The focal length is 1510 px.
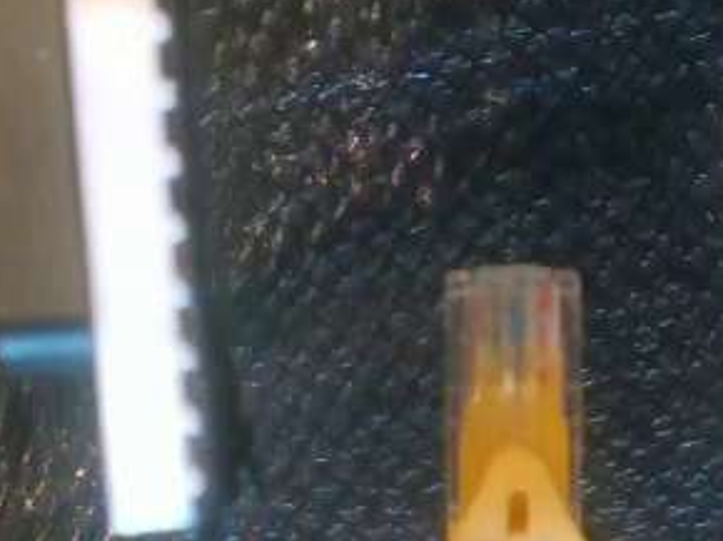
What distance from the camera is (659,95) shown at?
16.90 inches

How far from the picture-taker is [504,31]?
17.34 inches

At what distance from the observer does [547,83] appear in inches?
17.22

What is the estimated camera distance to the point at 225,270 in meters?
0.46

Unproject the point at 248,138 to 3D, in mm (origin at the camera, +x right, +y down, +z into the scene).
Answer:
(-34, -40, 461)

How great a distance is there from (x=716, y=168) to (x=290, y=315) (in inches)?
5.25

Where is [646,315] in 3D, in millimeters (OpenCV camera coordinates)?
(82, 13, 431)

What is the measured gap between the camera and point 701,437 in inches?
16.78

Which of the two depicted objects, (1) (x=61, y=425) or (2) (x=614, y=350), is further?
(1) (x=61, y=425)

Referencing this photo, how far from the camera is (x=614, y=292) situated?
43.3cm

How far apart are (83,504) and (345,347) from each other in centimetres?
9.6

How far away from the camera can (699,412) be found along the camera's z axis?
0.43 meters

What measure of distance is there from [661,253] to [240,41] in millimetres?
141

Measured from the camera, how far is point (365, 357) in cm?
45.2

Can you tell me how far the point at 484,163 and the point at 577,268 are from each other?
41 mm

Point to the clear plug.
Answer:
(512, 340)
